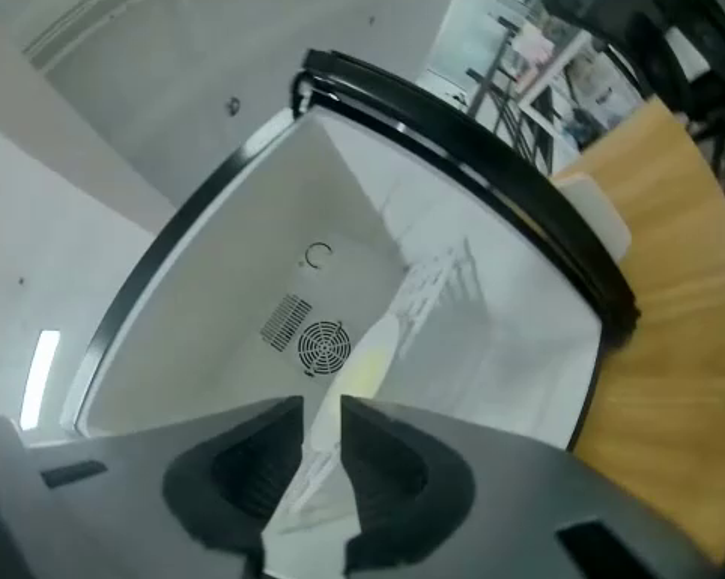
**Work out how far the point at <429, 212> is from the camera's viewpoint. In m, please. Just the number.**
0.230

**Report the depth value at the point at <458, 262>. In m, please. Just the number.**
0.274

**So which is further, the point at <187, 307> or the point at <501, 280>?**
point at <501, 280>

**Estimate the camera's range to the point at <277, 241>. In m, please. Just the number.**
0.274

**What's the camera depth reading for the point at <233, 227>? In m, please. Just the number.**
0.175

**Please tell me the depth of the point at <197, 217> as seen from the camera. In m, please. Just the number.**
0.137

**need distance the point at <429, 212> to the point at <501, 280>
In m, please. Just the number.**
0.118

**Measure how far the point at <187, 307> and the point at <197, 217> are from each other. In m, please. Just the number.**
0.084

